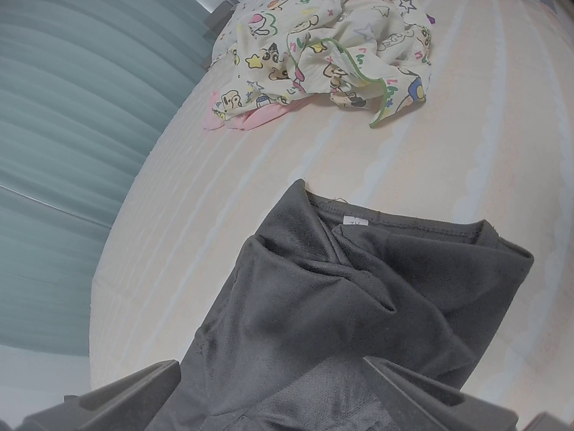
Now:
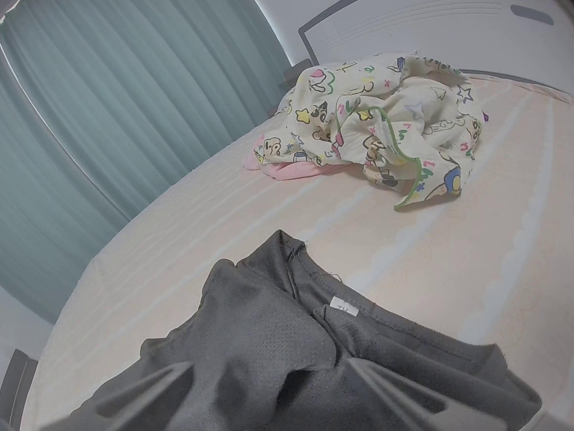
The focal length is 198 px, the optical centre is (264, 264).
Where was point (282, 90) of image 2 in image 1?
[208, 39]
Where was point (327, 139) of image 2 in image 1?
[284, 76]
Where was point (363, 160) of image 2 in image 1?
[328, 89]
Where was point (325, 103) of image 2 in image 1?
[273, 44]
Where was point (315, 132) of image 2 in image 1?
[271, 73]
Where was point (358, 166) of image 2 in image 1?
[324, 95]
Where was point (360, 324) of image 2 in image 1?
[373, 230]
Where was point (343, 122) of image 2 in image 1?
[299, 58]
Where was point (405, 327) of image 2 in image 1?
[409, 224]
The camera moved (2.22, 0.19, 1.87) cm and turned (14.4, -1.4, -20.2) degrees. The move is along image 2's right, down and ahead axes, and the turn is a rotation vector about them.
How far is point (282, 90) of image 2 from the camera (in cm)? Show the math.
In image 1: (208, 39)
Lens distortion: too large to triangulate
Depth by eye: about 125.7 cm
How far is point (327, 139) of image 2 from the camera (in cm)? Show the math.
In image 1: (284, 76)
Lens distortion: too large to triangulate
Depth by eye: about 23.8 cm
